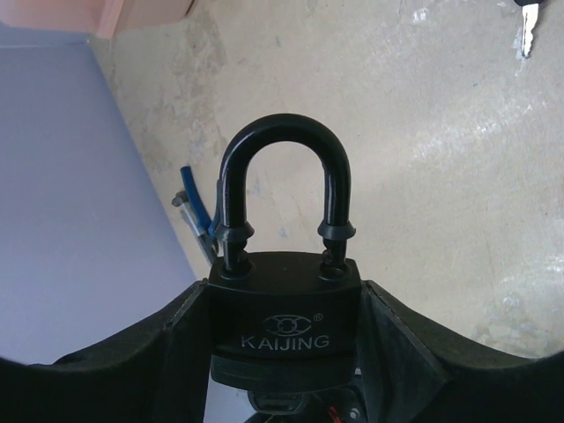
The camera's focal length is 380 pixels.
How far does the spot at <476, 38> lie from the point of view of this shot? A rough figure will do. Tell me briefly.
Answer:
Close to 27 cm.
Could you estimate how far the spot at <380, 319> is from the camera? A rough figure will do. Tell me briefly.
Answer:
That's 11 cm.
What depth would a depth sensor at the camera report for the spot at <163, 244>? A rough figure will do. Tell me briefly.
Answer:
I'd estimate 79 cm.
